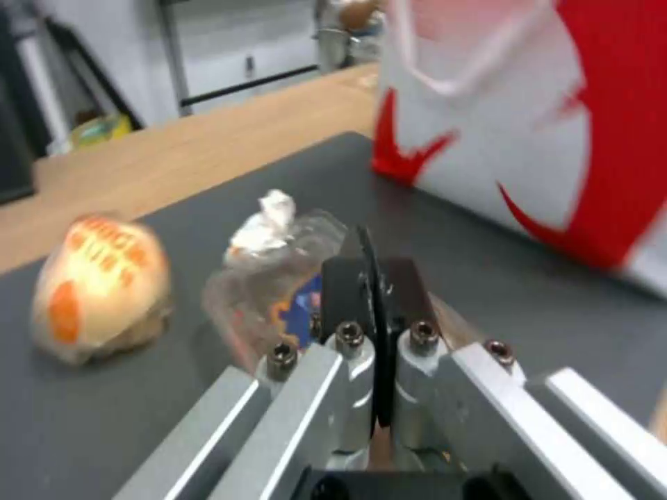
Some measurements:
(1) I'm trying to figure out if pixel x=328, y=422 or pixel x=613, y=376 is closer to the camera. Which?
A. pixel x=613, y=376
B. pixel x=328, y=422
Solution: B
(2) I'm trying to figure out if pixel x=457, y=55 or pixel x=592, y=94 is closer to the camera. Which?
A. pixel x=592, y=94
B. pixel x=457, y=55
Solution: A
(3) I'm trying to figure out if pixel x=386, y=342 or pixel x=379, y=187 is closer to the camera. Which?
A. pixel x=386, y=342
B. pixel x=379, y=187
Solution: A
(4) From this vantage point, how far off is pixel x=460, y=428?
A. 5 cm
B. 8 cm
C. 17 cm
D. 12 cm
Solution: B
